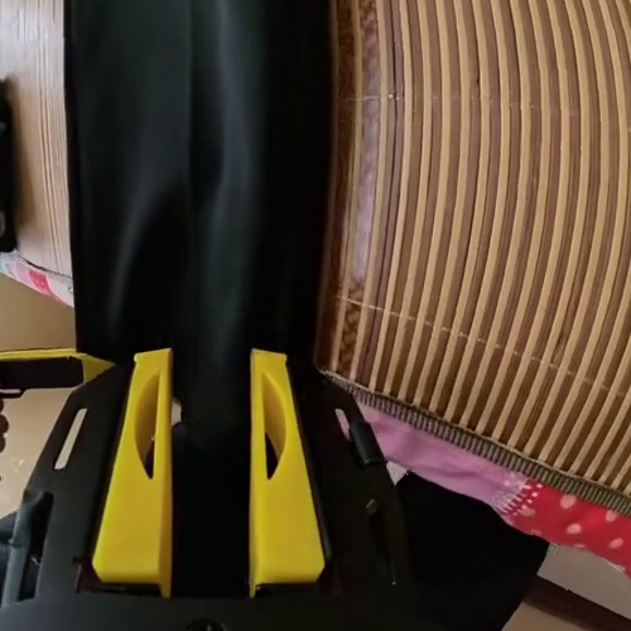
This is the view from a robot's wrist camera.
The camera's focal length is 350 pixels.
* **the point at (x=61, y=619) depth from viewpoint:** 3.0 cm.
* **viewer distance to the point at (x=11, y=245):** 46.6 cm.
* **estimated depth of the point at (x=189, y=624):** 3.7 cm.
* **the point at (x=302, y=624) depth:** 4.2 cm.
